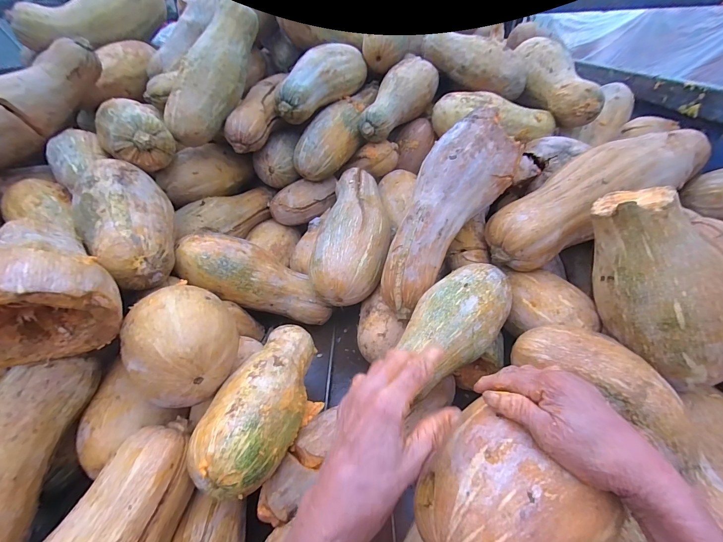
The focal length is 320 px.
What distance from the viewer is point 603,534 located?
0.252 metres

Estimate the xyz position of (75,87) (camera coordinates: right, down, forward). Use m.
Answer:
(-0.582, -0.372, 0.650)

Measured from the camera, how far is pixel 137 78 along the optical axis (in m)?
0.780

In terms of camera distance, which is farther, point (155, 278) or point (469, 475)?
point (155, 278)

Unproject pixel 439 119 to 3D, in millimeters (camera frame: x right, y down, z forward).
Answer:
(184, -360, 759)

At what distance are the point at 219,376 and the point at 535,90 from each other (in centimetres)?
89.8

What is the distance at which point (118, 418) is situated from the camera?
41.9 centimetres

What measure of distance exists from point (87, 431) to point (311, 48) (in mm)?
811

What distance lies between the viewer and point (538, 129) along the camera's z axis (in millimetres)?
724

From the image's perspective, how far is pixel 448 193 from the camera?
1.648ft

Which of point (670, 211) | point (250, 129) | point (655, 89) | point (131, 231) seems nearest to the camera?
point (670, 211)

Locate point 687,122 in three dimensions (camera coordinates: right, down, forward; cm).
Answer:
(76.4, -35.0, 75.1)

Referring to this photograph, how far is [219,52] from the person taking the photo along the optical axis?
0.614m

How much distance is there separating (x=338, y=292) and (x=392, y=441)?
347 mm

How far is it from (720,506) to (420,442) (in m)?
0.338

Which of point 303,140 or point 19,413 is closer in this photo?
point 19,413

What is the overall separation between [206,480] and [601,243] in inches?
20.83

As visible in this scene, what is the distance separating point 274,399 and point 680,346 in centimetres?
47.5

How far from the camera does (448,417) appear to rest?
0.859 ft

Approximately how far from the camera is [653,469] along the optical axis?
230 mm

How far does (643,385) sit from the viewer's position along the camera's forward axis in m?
0.348

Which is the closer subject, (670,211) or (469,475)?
(469,475)

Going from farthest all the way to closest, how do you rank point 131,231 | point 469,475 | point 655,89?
1. point 655,89
2. point 131,231
3. point 469,475
